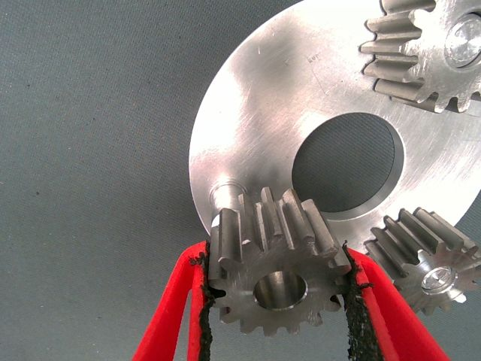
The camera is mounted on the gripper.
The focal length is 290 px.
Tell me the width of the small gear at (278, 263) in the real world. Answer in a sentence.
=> The small gear at (278, 263) measures 3.9 cm across.
